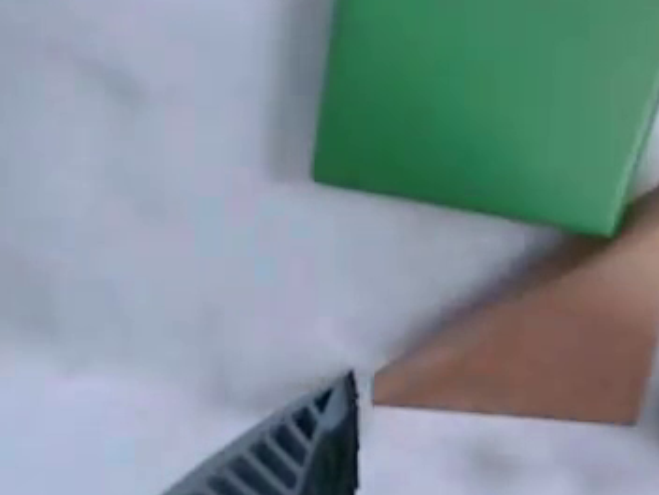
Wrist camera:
The z-distance from the camera to the surface at (x=107, y=124) is 10 cm.
As far as I can tell, the surface at (x=49, y=308) is 11 cm from the camera.
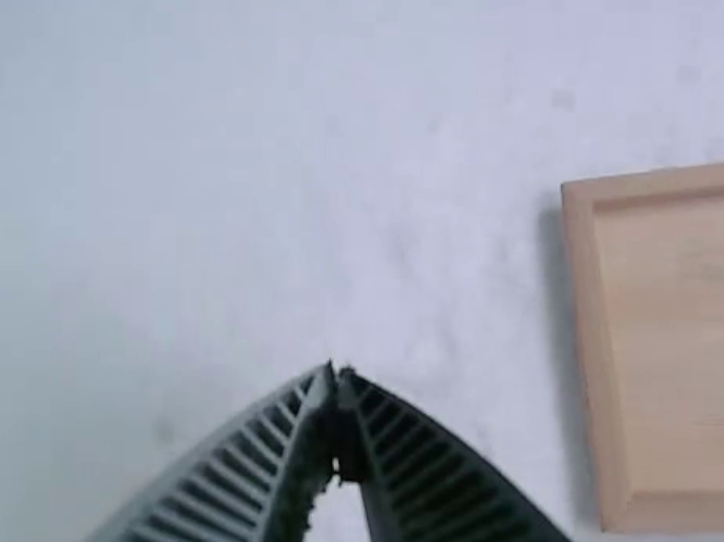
The z-distance from the camera to the surface at (x=232, y=132) is 30 cm.
As far as I can tell, the surface at (x=433, y=378) is 24 cm from the camera.
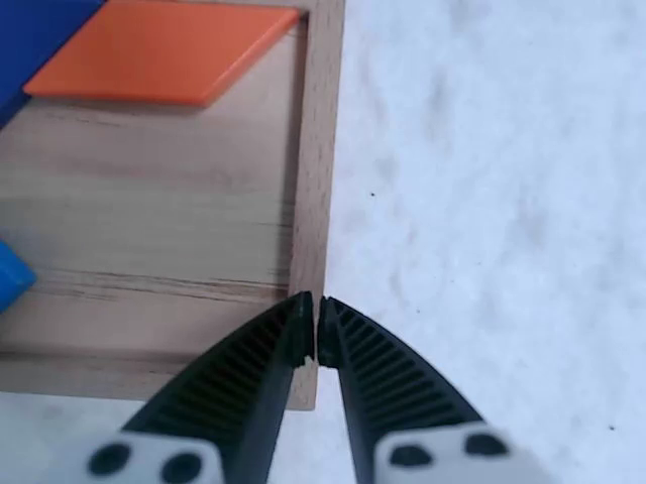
The z-distance from the camera to the surface at (x=192, y=165) is 13 cm.
As far as I can tell, the surface at (x=539, y=63) is 13 cm from the camera.
